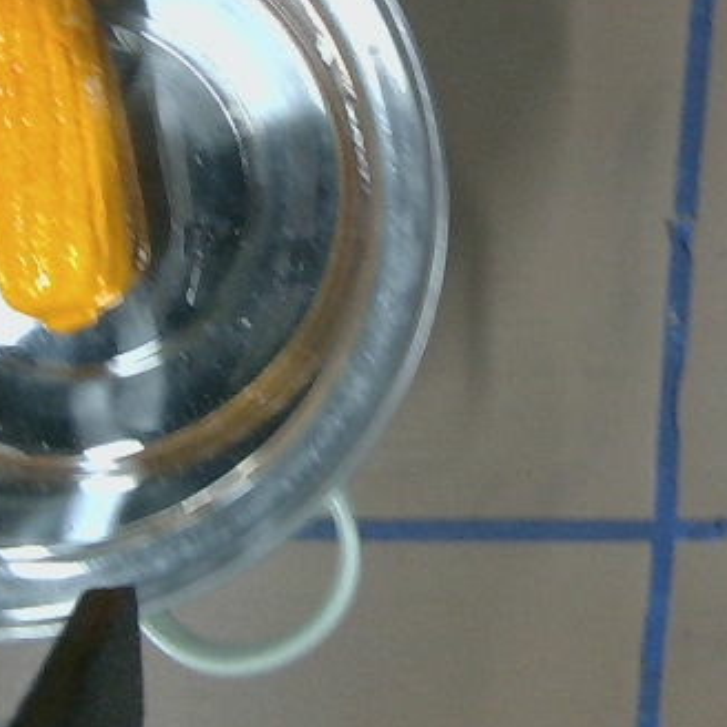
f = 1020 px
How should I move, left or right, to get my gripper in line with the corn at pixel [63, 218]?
My answer: left.
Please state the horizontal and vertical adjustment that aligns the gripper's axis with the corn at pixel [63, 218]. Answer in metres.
It's 0.104 metres to the left and 0.049 metres up.
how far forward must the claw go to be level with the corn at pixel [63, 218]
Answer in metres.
Roughly 0.158 metres.
